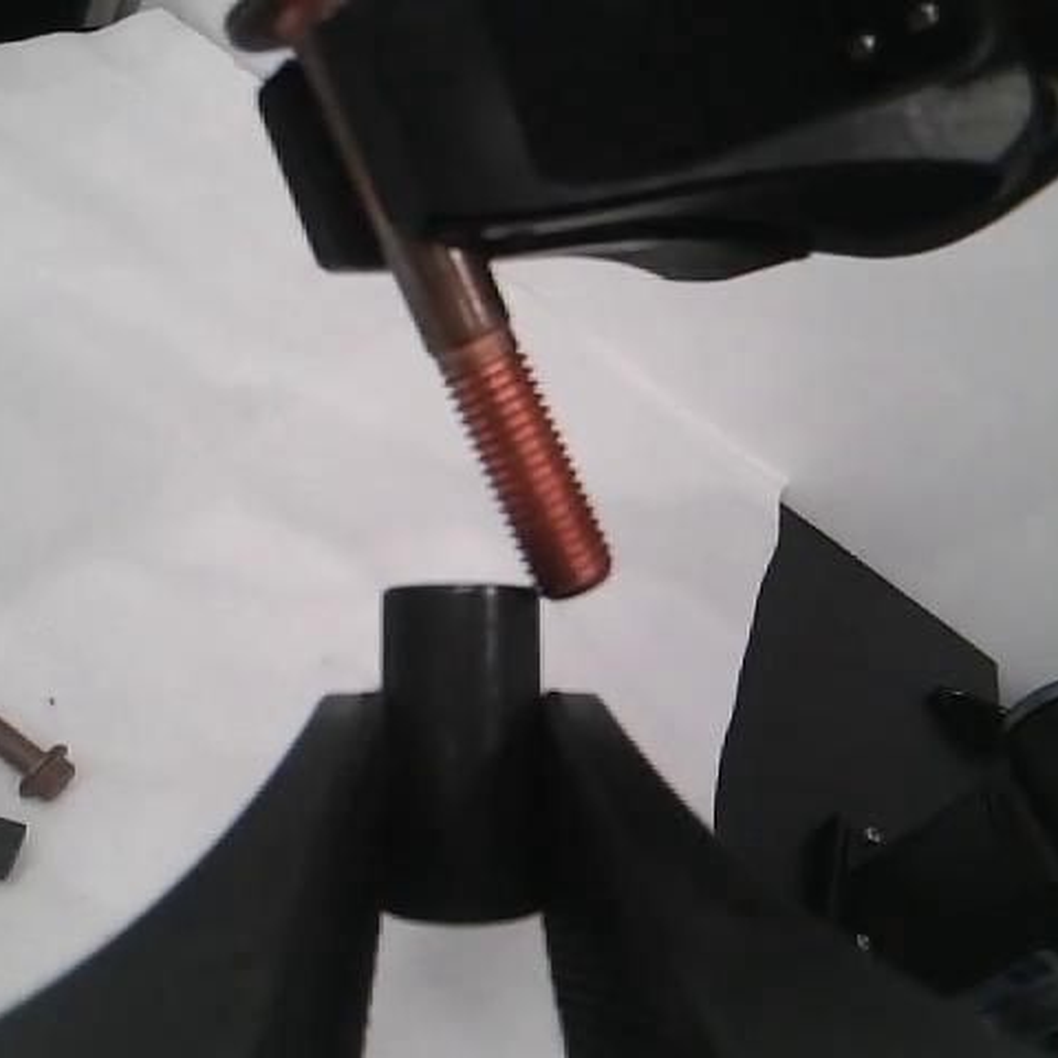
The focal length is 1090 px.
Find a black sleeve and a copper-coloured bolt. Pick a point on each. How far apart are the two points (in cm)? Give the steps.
Black sleeve: pixel (457, 664), depth ≈ 10.9 cm
Copper-coloured bolt: pixel (512, 452), depth ≈ 9.7 cm
Difference in the image plane ≈ 2.2 cm
Depth difference = 10.9 − 9.7 = 1.2 cm
Distance = √(difference in the image plane² + depth difference²) = √(2.2² + 1.2²) = 2.5 cm
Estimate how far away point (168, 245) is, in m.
0.618
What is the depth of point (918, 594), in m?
0.756
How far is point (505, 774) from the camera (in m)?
0.108
